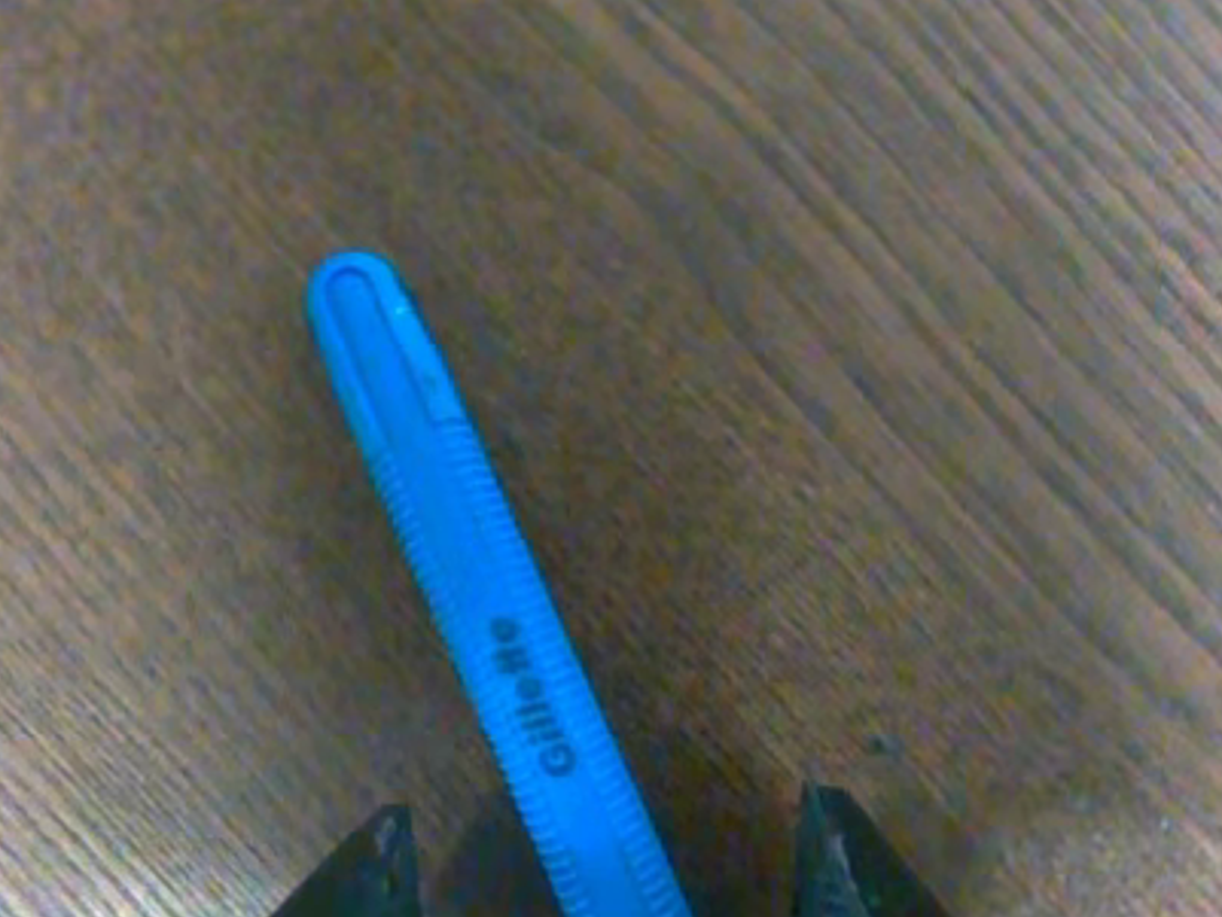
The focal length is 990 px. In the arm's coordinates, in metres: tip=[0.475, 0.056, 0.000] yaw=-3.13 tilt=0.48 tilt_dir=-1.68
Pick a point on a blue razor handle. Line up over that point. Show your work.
Blue razor handle: at (489, 607)
Spot straight below the gripper: (565, 864)
Gap right in the image ≈ -0.008 m
Gap up in the image ≈ 0.025 m
Image right, in the arm's axes = (cos(yaw), sin(yaw)) = (cos(-3.13), sin(-3.13)) = (-1.000, -0.012)
Image up, in the arm's axes = (-sin(yaw), cos(yaw)) = (0.012, -1.000)
Move = gap right * image right + gap up * image up = -0.008 * (-1.000, -0.012) + 0.025 * (0.012, -1.000) = (0.008, -0.025) m
New position = tip + move = (0.475, 0.056) + (0.008, -0.025) = (0.483, 0.031) m
Length of the move = sqrt(0.008^2 + (-0.025)^2) = 0.026 m
Lined up before the move (within 0.02 m)? 0.026 >= 0.02, so no
